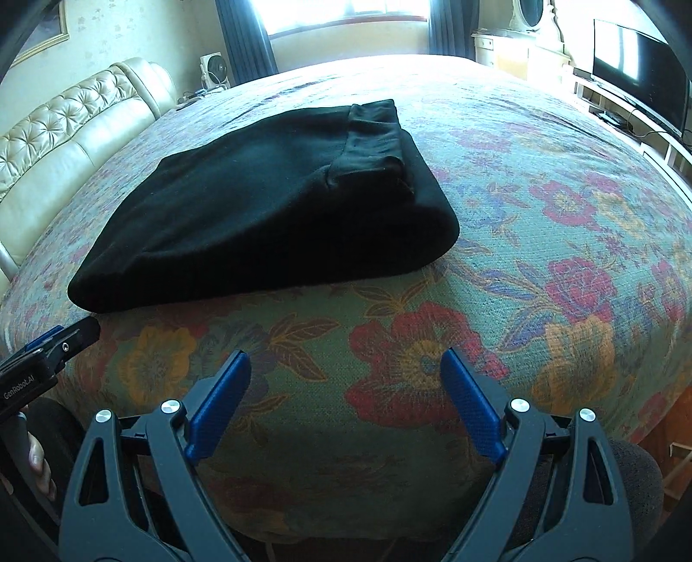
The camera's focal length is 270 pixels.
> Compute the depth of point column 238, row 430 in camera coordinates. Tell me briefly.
Roughly 10.3 cm from the viewpoint.
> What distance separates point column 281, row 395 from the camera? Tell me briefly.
Point column 281, row 395 sits about 11.2 cm away.
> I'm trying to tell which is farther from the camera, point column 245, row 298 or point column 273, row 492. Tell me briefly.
Point column 245, row 298 is deeper.
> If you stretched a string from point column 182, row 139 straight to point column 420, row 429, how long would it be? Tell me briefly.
approx 69.8 cm
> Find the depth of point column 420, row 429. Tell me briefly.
Looks like 9.5 cm.
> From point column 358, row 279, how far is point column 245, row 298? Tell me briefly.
Roughly 6.6 cm in a straight line.
